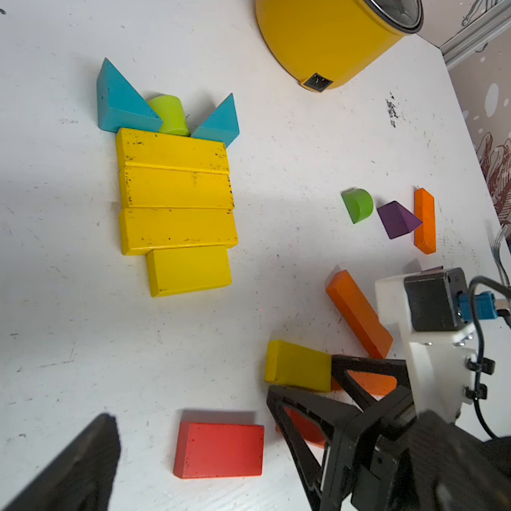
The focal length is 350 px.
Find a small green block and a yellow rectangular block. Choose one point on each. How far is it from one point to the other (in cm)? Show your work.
Small green block: at (359, 202), depth: about 40.9 cm
Yellow rectangular block: at (149, 149), depth: about 27.1 cm
Gap in the image plane: about 20.0 cm
Depth gap = 40.9 - 27.1 = 13.8 cm
Distance = sqrt(gap in the image plane^2 + depth gap^2) = sqrt(20.0^2 + 13.8^2) = 24.3 cm
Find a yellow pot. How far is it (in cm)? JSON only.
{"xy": [338, 1], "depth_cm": 34.5}
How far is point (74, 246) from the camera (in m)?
0.235
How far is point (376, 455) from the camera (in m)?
0.191
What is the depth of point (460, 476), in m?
0.073
